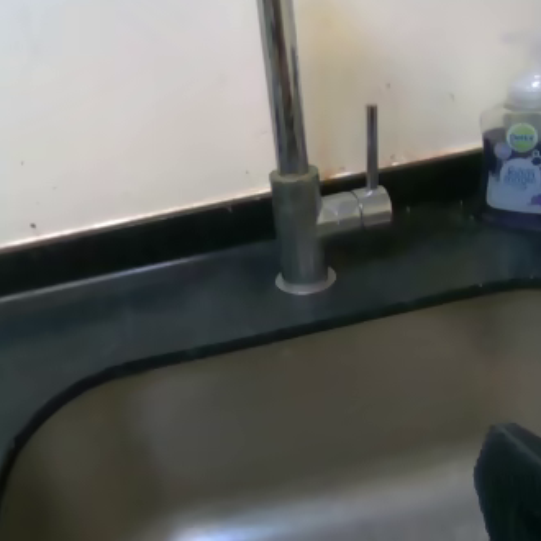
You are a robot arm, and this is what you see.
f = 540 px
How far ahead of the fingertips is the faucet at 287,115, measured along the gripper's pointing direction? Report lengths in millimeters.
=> 304 millimeters
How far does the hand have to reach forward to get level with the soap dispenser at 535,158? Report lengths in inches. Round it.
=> 14 inches
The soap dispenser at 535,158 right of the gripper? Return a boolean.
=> True
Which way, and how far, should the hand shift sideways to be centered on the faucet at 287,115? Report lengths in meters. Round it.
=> 0.04 meters right
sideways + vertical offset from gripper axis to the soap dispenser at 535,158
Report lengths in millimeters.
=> 253 millimeters right and 66 millimeters down
